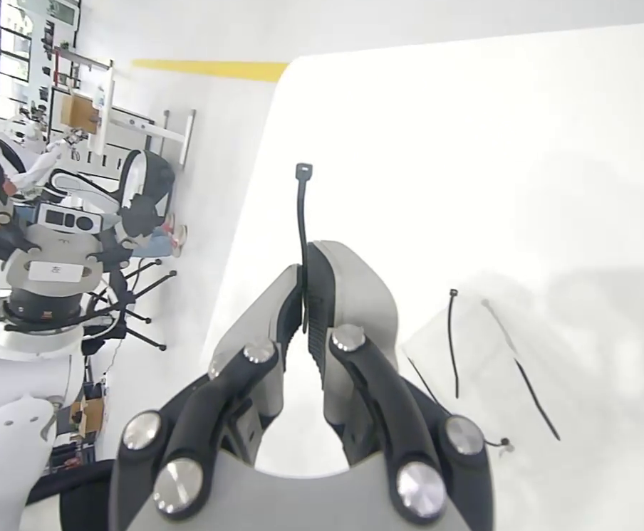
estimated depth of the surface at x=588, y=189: 8.4 in.
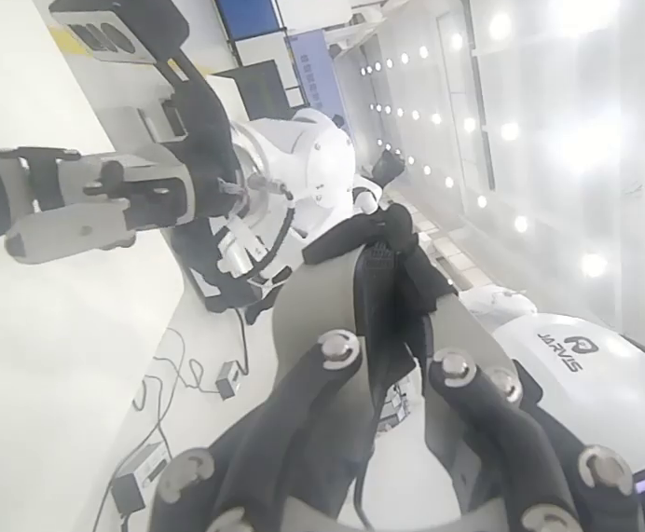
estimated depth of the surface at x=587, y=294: 197.3 in.
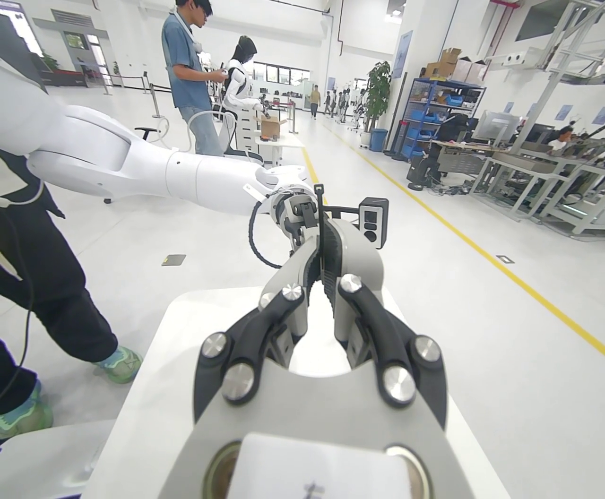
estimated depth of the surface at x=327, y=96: 251.3 in.
